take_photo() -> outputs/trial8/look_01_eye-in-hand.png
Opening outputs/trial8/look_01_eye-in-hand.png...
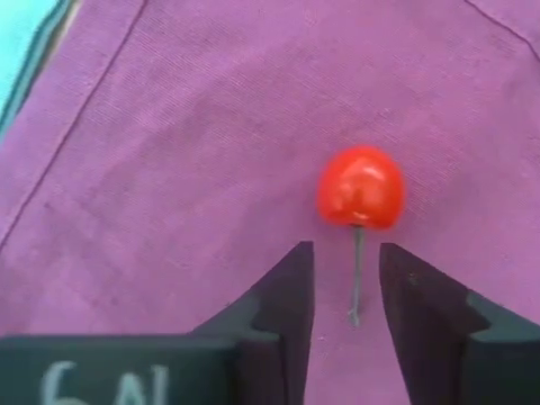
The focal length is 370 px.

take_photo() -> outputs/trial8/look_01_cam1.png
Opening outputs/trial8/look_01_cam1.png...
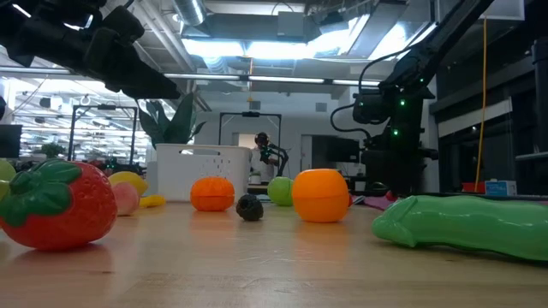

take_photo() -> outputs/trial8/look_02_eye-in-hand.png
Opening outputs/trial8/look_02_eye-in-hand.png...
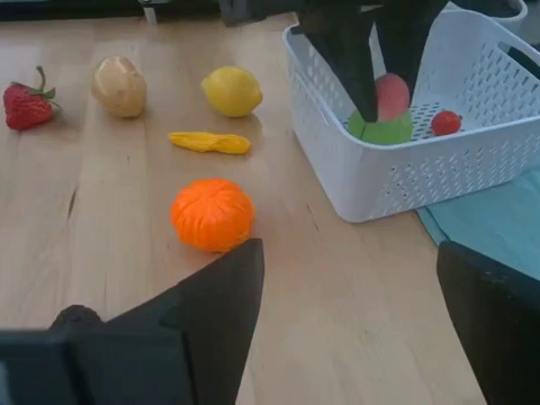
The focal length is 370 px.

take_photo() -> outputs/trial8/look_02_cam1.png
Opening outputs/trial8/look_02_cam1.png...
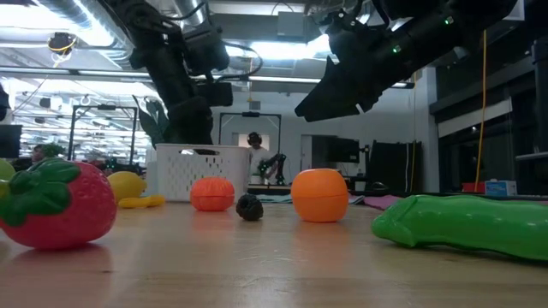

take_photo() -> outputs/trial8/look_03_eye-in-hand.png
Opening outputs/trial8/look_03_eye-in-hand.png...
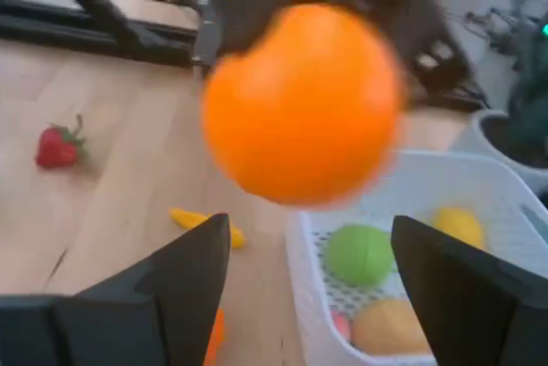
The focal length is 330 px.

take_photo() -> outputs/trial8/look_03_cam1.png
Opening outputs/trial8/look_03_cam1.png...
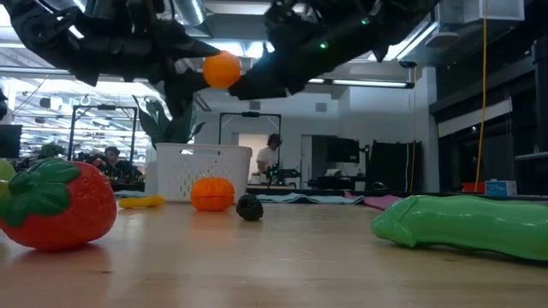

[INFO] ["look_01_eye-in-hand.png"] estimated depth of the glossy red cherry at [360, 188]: 0.100 m.
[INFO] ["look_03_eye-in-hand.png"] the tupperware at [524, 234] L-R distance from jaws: Right: 0.188 m.
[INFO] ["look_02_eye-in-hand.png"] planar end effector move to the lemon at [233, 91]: Left: 0.085 m, up: 0.031 m.
